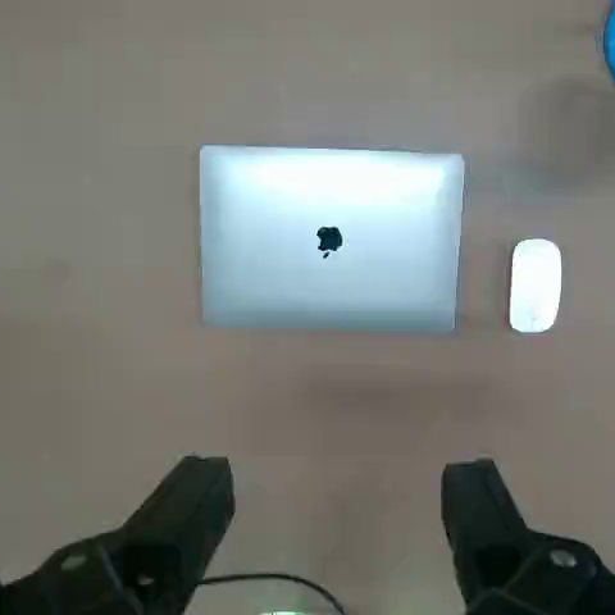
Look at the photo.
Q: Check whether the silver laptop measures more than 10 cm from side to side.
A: yes
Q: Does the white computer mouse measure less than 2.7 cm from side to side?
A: no
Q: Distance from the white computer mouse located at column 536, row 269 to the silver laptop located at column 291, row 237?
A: About 29.1 cm.
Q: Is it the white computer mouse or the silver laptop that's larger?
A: The silver laptop is the larger one.
